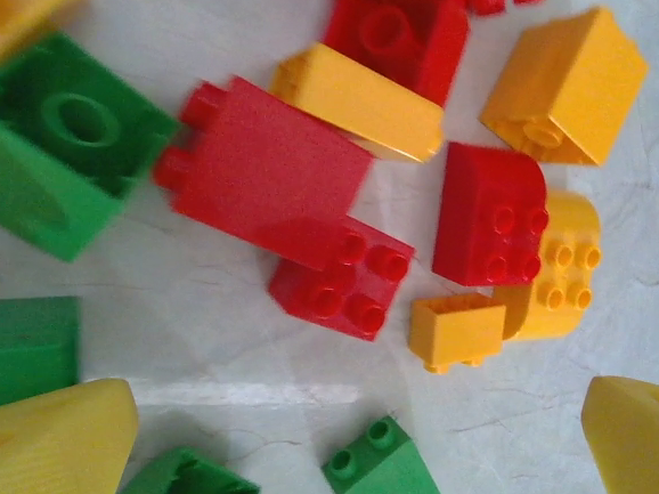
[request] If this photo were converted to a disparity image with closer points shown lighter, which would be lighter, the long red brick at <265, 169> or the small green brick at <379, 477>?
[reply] The long red brick.
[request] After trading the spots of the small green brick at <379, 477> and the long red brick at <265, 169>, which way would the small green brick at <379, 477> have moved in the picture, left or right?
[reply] Left.
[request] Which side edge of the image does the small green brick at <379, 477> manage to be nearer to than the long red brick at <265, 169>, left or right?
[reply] Right.
